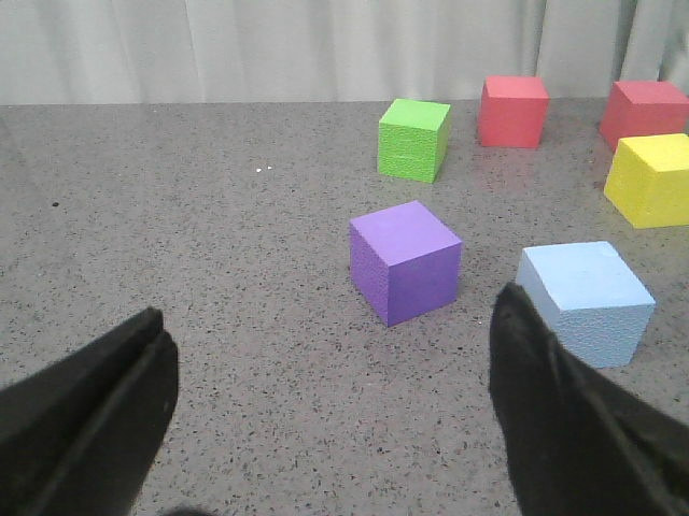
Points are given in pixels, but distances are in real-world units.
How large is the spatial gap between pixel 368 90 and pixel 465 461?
52.1 centimetres

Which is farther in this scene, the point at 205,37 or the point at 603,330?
the point at 205,37

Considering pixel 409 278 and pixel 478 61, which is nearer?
pixel 409 278

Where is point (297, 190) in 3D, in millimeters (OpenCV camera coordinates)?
(-49, -44, 539)

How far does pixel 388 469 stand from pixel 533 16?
566 millimetres

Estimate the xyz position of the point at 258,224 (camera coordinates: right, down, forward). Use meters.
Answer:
(-0.081, -0.009, 0.495)

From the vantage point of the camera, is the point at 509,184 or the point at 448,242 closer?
the point at 448,242

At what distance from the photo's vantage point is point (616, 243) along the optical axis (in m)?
0.456

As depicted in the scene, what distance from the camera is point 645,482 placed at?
66mm

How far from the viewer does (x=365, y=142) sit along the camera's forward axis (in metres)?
0.620

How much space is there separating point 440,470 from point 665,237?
30.5 centimetres

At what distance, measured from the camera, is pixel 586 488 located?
7.7 cm

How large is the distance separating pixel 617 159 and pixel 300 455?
1.258 ft

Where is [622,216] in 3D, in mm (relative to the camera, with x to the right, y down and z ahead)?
(254, -16, 487)

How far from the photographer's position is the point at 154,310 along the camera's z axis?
98 millimetres

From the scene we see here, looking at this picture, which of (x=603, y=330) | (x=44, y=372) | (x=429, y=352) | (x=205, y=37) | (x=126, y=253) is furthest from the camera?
(x=205, y=37)

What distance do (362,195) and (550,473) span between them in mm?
450

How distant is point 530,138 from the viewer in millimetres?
587

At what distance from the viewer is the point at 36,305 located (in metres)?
0.415

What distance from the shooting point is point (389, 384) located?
346 mm

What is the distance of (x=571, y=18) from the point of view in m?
0.639

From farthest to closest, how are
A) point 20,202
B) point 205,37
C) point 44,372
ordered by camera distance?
point 205,37 → point 20,202 → point 44,372

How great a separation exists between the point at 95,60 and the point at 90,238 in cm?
33.1
